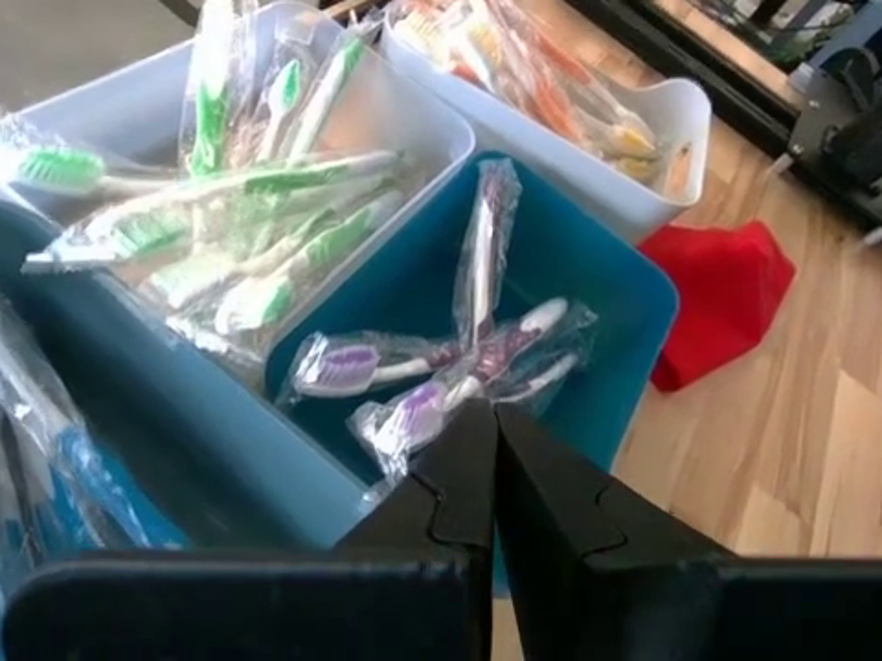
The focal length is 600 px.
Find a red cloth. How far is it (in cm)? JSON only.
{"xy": [730, 268], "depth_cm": 38.8}
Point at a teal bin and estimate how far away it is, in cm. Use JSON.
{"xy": [239, 478], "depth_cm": 21.6}
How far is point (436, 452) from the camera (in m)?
0.083
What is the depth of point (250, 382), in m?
0.187
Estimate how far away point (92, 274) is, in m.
0.180
